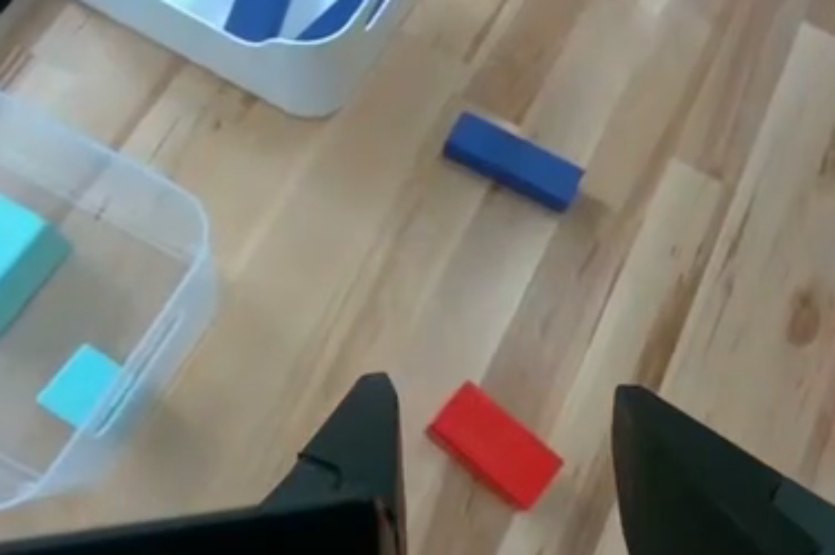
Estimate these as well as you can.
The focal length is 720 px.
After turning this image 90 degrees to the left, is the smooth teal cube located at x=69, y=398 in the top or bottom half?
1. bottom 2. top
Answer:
1
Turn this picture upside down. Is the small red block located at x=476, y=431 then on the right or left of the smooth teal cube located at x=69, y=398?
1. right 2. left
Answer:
2
